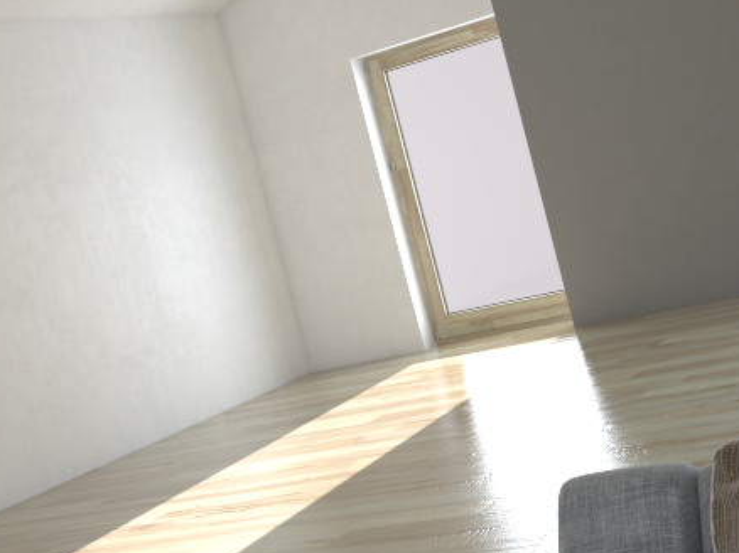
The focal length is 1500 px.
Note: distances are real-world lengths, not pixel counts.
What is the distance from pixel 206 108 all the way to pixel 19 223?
2.29m

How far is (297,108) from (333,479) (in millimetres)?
4792

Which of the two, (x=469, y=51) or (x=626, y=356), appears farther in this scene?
(x=469, y=51)

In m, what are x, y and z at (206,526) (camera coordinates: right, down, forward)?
(-0.69, 1.05, 6.30)

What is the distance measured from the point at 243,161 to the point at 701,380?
505cm

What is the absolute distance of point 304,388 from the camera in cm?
1033

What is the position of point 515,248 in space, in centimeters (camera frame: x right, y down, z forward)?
(102, -20, 1053)

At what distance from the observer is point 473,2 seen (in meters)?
10.1

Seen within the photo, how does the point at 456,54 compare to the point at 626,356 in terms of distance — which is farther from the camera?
the point at 456,54

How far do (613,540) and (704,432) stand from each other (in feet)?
11.9

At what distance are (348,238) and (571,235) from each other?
185cm

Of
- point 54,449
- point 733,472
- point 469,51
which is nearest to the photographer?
point 733,472

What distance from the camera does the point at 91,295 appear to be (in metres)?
9.27

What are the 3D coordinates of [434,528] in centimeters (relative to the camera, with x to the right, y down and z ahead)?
(22, 88, 523)

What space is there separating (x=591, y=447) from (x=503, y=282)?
474cm

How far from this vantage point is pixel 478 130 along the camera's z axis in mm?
10509

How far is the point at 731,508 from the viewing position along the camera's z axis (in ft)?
6.74

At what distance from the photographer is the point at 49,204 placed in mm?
9094

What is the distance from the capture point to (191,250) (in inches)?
403

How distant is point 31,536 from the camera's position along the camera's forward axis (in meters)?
7.16

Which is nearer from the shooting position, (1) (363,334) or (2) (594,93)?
(2) (594,93)

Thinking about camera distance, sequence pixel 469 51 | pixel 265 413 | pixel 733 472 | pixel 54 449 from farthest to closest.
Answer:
pixel 469 51
pixel 265 413
pixel 54 449
pixel 733 472

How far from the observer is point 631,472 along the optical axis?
87.3 inches
